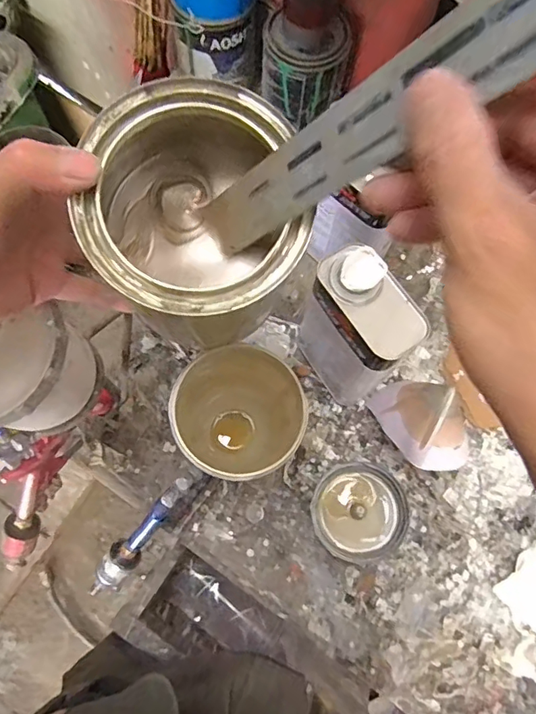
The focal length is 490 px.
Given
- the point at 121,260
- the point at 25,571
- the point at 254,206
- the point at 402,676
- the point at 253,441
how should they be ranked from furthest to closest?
the point at 25,571 → the point at 402,676 → the point at 253,441 → the point at 254,206 → the point at 121,260

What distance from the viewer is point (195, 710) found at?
39.9cm

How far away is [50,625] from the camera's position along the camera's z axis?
130.7 centimetres

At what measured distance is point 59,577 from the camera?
1331 millimetres

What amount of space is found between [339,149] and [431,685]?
1.828ft

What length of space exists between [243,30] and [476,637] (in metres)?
0.763

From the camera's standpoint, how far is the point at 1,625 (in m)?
1.299

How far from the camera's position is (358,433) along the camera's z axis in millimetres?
587

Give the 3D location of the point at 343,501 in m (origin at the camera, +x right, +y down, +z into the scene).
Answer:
(0.083, 0.160, 0.542)

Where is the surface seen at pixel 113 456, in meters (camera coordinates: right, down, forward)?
(-0.182, 0.117, 0.577)

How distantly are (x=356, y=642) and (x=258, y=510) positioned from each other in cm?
17.3

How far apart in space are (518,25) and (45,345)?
287mm

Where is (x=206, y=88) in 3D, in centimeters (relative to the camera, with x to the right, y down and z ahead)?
(-2.8, -12.2, 22.3)

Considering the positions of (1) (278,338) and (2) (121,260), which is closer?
(2) (121,260)

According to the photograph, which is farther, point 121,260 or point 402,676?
point 402,676

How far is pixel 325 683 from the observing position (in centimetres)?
55.5

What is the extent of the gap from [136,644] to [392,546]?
0.329m

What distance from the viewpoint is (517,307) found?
0.131 m

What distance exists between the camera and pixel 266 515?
22.10 inches

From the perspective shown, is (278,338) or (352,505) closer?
(352,505)

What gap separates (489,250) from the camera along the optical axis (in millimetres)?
134

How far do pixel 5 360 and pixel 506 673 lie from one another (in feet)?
1.882

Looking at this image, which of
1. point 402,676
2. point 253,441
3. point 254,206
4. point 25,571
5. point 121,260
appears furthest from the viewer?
point 25,571
